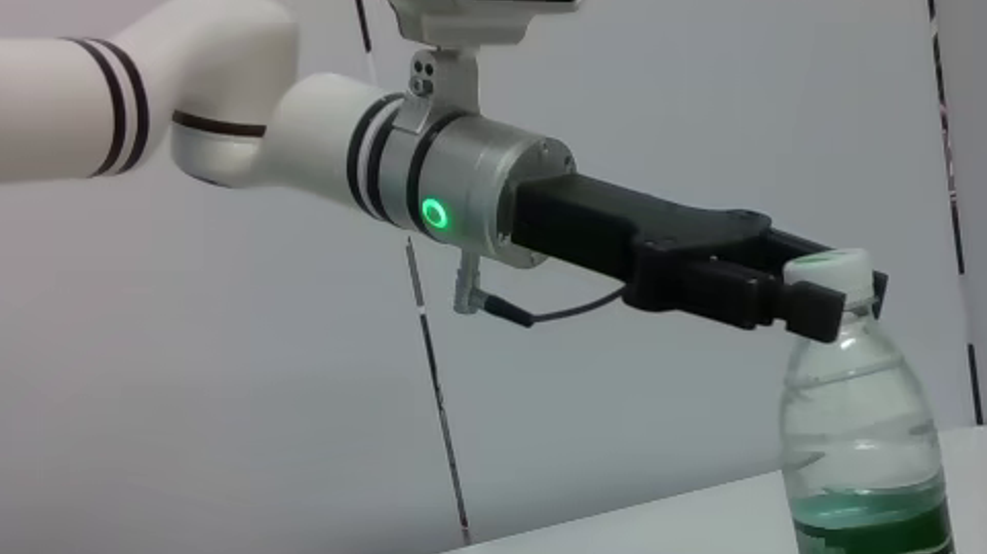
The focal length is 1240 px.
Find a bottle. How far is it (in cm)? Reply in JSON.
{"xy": [860, 450], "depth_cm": 47.2}
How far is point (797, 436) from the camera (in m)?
0.487
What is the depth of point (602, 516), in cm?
91.5
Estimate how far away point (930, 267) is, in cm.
96.5
